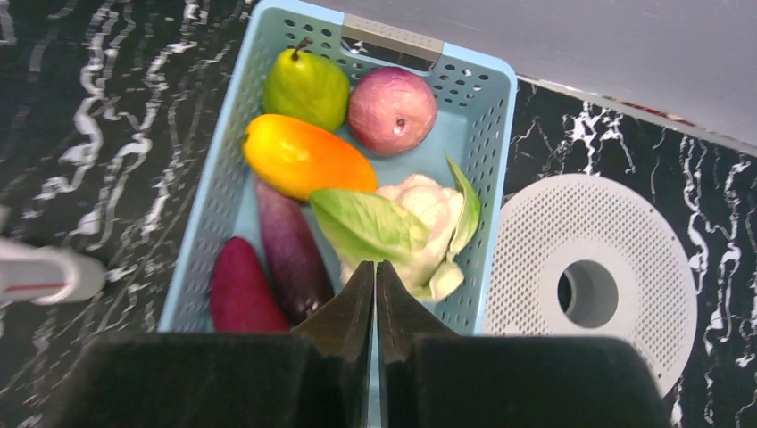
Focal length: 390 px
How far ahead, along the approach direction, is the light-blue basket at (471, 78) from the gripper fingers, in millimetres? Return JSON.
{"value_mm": 212}
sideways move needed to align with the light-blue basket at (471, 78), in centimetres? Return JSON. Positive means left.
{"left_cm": -8.1}
